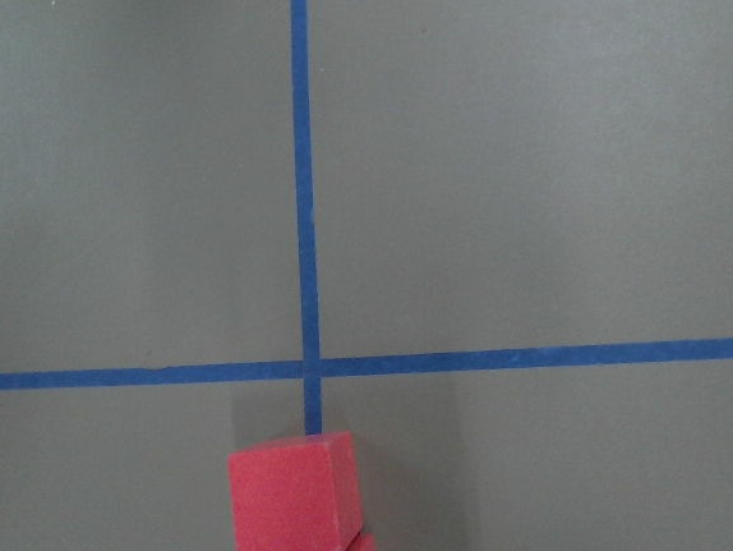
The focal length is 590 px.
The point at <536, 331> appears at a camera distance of 30.5 centimeters.
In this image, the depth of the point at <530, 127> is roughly 32.1 centimeters.
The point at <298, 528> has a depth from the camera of 26.6 centimeters.
